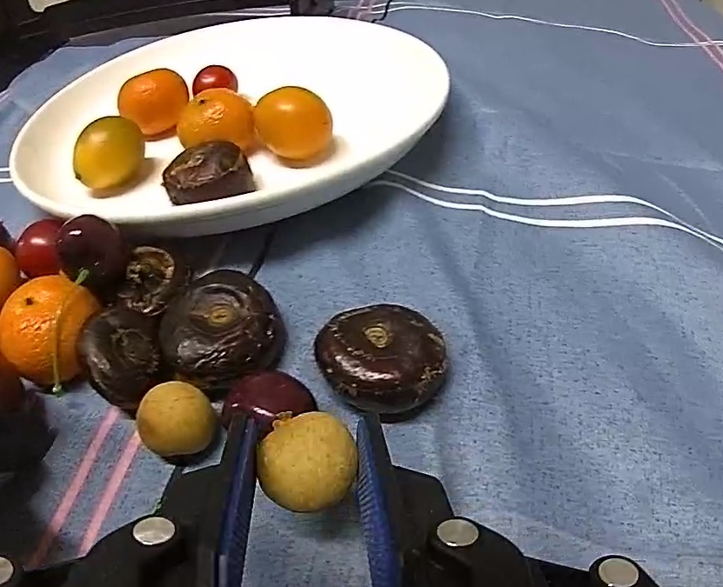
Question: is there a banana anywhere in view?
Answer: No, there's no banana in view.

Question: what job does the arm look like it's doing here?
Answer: It looks like it's picking up small produce items from the cloth, maybe to sort them or put them on the dish.

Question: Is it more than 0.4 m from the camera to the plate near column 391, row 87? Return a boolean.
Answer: False

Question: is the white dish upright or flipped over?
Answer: It's upright, with its open side facing up.

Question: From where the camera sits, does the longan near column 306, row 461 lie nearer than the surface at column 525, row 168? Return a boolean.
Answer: True

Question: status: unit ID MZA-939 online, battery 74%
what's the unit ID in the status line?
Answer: The unit ID is MZA-939.

